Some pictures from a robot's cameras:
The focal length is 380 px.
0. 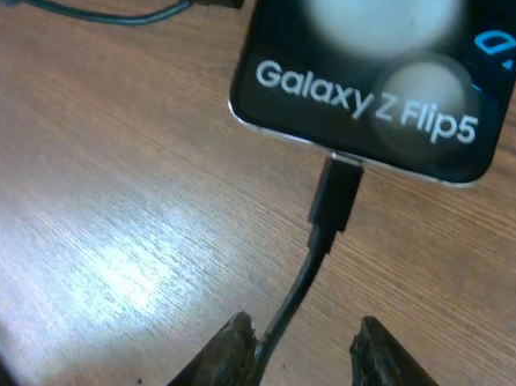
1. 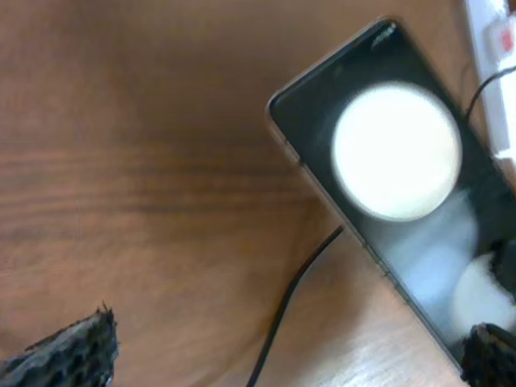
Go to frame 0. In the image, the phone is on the right.
